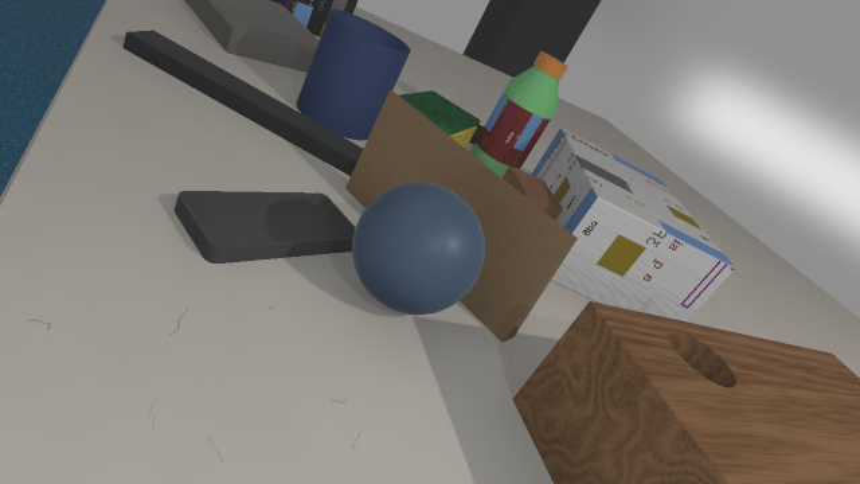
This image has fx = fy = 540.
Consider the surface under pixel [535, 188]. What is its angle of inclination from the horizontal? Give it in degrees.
0°
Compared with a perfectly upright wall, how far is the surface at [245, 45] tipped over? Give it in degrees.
0°
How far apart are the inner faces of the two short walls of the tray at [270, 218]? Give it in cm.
8.6 cm
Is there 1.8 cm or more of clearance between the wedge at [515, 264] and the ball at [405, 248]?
No
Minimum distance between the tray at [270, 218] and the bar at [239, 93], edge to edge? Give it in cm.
6.2 cm
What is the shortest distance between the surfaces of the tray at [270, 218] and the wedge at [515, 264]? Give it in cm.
3.5 cm
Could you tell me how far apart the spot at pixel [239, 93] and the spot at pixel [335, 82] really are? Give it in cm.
7.2 cm
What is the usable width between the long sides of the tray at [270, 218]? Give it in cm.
4.1 cm
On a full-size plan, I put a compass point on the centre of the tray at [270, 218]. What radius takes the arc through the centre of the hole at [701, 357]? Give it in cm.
20.7 cm
